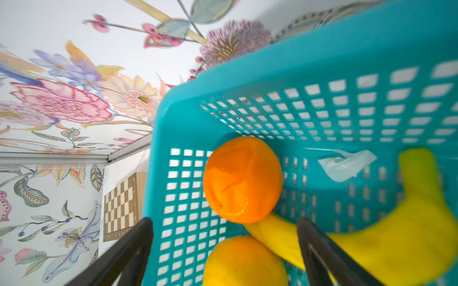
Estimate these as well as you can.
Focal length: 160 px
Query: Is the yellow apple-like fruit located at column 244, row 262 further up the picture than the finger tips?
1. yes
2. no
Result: 2.
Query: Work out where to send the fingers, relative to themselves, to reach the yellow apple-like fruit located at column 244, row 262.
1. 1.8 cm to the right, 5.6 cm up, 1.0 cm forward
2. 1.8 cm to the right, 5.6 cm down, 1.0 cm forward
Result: 2.
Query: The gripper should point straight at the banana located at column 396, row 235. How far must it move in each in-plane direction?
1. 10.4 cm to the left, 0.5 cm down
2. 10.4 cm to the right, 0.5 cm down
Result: 2.
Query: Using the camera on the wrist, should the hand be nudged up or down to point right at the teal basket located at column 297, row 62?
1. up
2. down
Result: 1.
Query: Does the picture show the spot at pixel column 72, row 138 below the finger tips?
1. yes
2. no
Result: 2.
